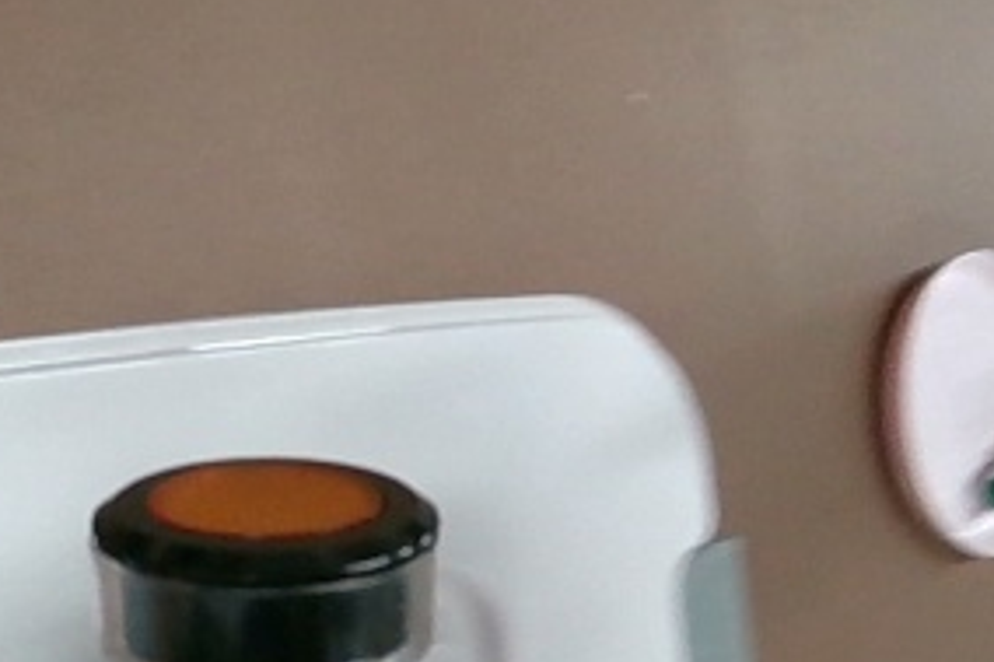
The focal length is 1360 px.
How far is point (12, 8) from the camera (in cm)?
48.1
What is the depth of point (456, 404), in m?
0.39
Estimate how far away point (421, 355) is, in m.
0.39
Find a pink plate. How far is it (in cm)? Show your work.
Location: (974, 348)
Edge pixels: (980, 253), (980, 555)
Apparent span = 555 − 253 = 302 px
True span ≈ 18.1 cm
Depth = focal length × true span / apparent span = 1360 × 18.1 / 302 = 81.5 cm
